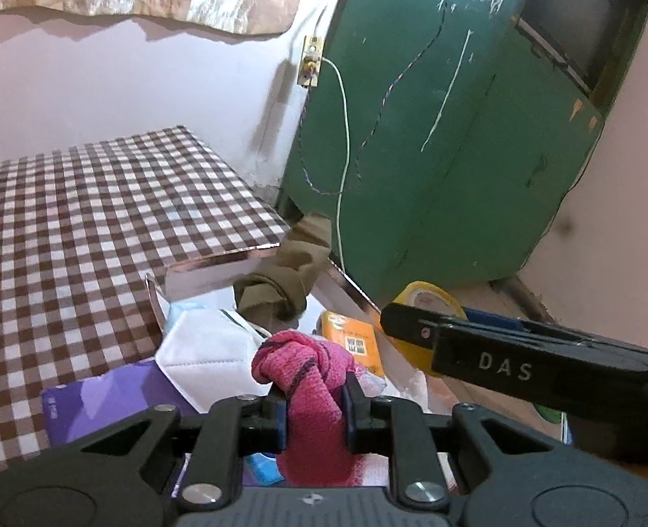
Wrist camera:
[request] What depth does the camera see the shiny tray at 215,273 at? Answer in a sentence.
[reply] From where the picture was taken, the shiny tray at 215,273 is about 0.35 metres away.
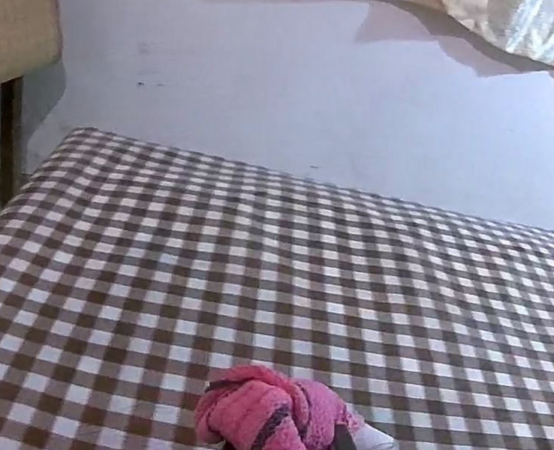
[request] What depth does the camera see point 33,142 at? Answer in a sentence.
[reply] From where the picture was taken, point 33,142 is about 1.28 metres away.
